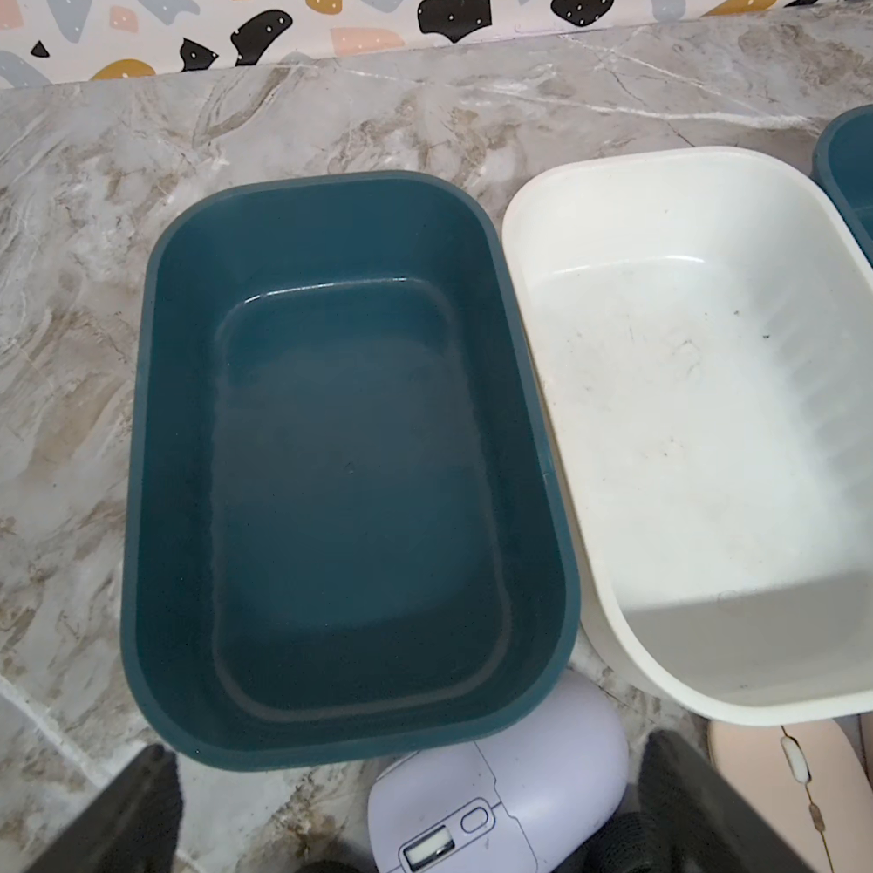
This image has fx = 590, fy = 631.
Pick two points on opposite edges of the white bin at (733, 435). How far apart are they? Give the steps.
Physical size ≈ 24.6 cm
Opposite edges: (717, 147), (835, 716)
Apparent size = √((835 − 717)² + (716 − 147)²) = 581 px
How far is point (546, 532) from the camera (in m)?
0.226
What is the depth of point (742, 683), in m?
0.252
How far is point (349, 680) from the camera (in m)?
0.253
